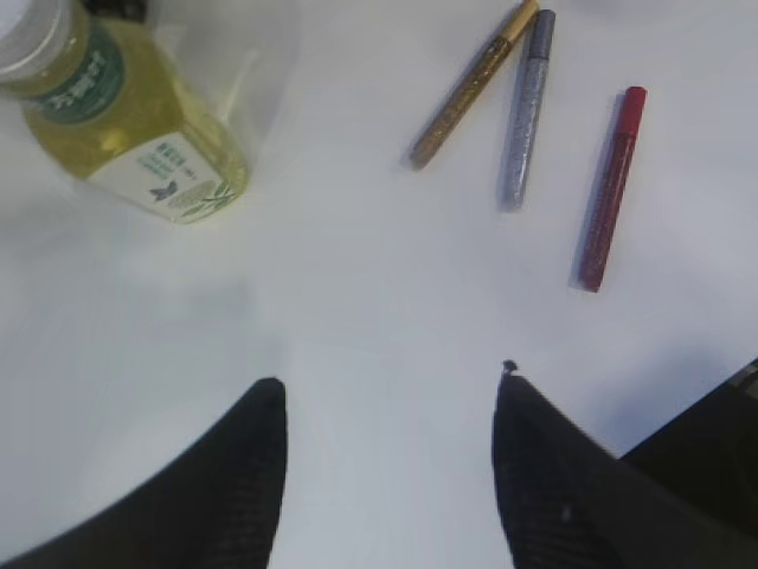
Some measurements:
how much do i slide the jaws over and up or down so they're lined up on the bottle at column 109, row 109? 10.7 centimeters to the left, then 4.8 centimeters up
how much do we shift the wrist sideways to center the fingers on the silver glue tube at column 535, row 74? 9.4 centimeters to the right
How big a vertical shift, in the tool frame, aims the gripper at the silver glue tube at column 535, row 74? 5.3 centimeters up
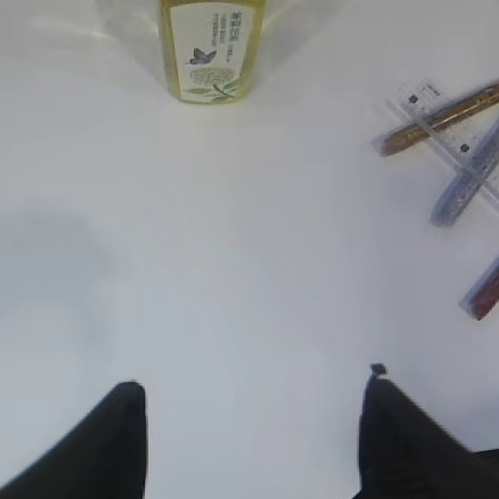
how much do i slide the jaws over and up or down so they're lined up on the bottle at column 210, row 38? 2.3 centimeters to the left, then 7.4 centimeters up
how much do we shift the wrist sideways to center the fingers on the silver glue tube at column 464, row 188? 15.4 centimeters to the right
